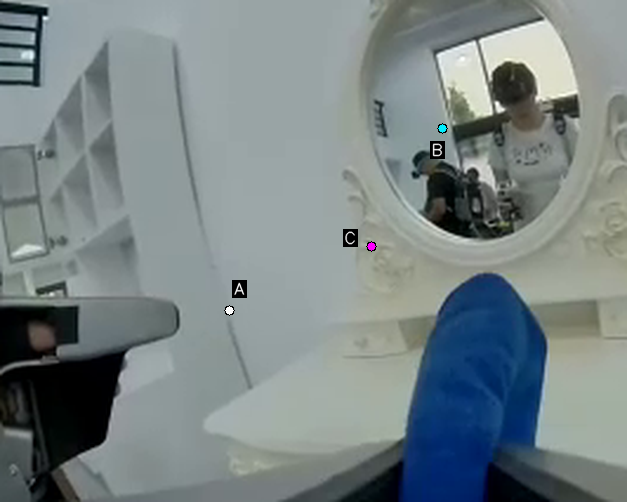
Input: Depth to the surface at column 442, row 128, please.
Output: 70.2 centimetres
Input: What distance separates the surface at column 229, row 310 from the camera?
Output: 127.4 centimetres
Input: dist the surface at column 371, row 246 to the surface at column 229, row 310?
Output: 66.4 centimetres
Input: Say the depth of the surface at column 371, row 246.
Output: 80.3 centimetres
